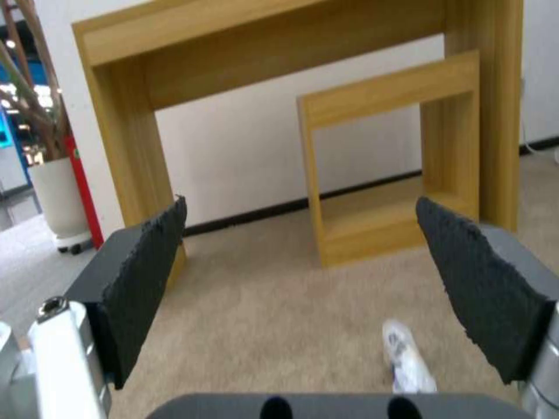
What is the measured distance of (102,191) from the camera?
1556 millimetres

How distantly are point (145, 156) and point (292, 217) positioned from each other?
732 mm

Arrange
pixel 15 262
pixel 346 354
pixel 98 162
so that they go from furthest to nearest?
pixel 15 262
pixel 98 162
pixel 346 354

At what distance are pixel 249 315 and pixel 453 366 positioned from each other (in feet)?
1.811

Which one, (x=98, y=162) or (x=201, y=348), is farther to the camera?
(x=98, y=162)

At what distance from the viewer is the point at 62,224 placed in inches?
70.18

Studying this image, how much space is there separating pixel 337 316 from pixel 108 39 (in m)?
0.914

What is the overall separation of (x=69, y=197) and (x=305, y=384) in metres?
1.802

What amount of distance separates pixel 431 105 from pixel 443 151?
0.154m

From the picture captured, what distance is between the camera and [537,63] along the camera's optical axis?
1.425 m

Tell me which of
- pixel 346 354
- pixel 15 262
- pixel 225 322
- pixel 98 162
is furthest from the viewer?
pixel 15 262

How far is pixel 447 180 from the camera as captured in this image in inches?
42.95

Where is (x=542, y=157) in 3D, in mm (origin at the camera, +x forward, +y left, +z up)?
(1407, -1315, 191)

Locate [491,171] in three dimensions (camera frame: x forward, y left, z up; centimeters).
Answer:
(96.9, -73.1, 9.7)

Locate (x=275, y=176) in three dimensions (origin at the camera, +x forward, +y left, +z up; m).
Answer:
(1.541, 0.026, 0.131)

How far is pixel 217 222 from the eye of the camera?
1.578 meters

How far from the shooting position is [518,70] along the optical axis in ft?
2.744

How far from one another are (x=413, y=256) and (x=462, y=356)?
0.371 metres

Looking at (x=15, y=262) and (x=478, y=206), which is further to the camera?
(x=15, y=262)

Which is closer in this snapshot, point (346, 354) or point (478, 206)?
point (346, 354)

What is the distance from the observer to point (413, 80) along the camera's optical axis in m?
0.888

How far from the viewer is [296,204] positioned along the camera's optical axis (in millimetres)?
1559

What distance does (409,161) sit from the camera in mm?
1491
